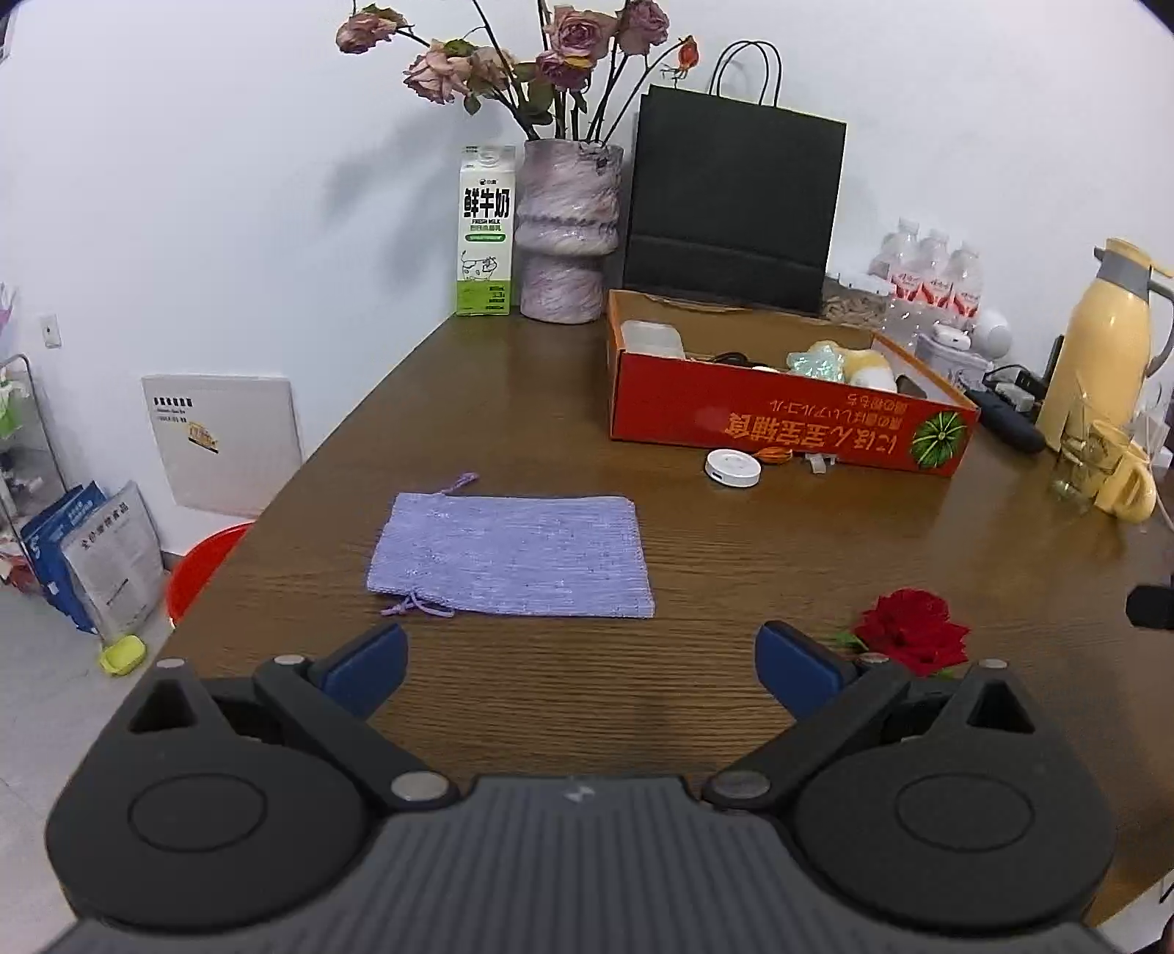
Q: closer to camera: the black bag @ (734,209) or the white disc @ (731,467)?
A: white disc
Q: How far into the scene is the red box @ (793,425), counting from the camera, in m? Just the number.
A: 0.402
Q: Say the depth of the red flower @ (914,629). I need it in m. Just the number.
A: 0.227
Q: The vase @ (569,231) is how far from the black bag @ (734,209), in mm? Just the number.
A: 205
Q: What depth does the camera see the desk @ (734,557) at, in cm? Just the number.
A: 30.9
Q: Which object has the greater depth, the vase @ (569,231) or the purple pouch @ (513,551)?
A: vase
